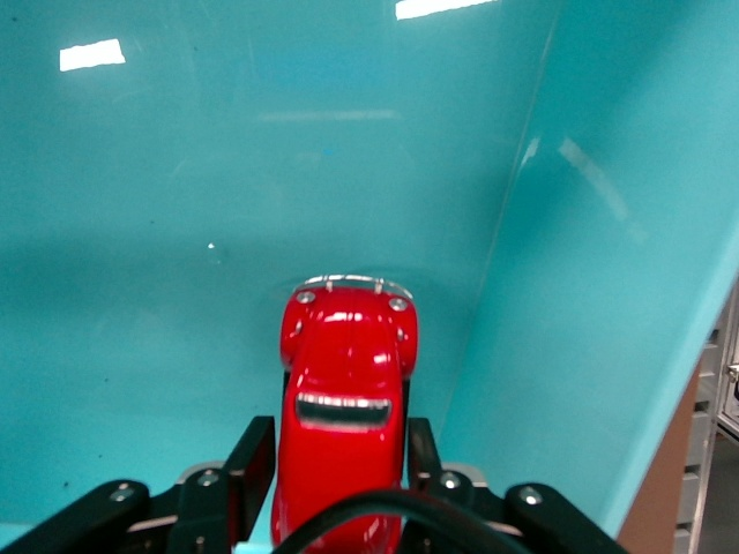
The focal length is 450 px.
Q: How big is the sideways gap from the hand to the red beetle toy at pixel <345, 392>, and which way?
A: My estimate is 0.3 cm right.
Q: vertical distance from gripper axis to the red beetle toy at pixel <345, 392> (gripper frame)?
A: Moving 3.1 cm up aligns it.
